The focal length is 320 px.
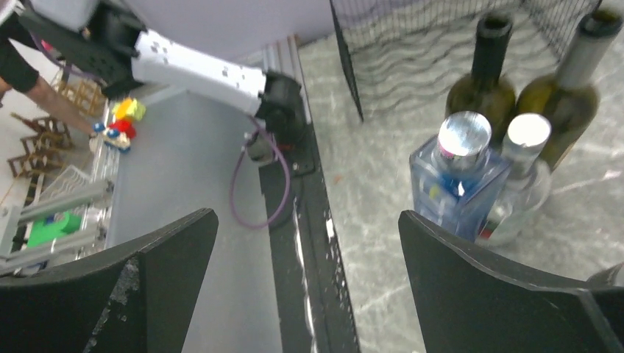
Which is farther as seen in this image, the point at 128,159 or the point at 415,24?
the point at 128,159

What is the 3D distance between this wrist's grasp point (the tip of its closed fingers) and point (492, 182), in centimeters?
17.6

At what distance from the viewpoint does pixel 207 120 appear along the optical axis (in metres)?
0.763

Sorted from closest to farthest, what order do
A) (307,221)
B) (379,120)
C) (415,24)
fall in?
(307,221) → (379,120) → (415,24)

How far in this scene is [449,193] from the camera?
25.1 centimetres

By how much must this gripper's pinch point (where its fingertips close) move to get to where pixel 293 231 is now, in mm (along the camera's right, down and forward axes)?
(-37, 81, 419)

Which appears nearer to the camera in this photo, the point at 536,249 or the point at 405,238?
the point at 405,238

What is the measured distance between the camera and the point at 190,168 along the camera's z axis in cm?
71.1

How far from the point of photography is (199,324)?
1.789ft

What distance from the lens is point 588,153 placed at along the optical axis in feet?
1.585

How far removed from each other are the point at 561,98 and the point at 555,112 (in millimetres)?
15

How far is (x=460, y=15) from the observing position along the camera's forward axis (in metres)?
0.675

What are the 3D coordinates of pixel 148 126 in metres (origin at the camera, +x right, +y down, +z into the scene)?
(-0.437, -0.124, 0.818)

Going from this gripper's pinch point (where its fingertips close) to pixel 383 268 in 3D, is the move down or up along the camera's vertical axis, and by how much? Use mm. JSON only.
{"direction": "down", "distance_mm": 127}

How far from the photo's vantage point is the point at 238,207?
62.7 cm

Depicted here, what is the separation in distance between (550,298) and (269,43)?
33.58 inches

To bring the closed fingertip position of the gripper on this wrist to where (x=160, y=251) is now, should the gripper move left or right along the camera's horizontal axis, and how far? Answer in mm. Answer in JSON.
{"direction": "left", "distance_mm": 43}

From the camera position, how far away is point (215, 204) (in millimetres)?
645

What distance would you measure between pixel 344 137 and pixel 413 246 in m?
0.514

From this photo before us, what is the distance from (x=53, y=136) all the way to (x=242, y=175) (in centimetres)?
227.8

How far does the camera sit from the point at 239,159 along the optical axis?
0.675m

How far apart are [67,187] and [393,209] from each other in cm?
231.9

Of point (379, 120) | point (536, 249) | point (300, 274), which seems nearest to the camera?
point (536, 249)

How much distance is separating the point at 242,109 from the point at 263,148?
13.2 cm

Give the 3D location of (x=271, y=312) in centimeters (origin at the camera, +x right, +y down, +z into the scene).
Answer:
(-7.6, 22.3, 51.7)

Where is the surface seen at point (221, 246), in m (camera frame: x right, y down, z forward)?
(-0.182, 0.135, 0.599)

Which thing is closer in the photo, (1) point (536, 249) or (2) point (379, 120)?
(1) point (536, 249)
